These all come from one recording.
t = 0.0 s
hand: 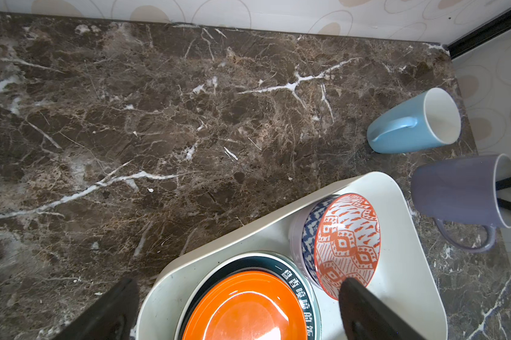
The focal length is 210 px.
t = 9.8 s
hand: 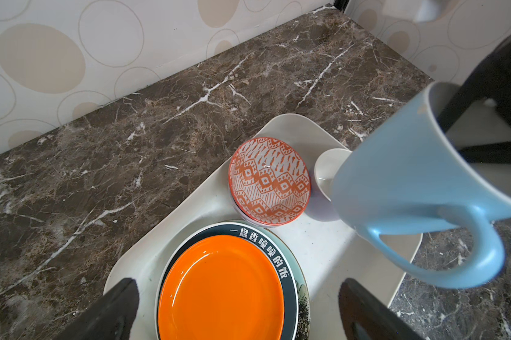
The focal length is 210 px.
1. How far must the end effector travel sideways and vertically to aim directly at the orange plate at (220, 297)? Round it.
left 2 cm; down 16 cm
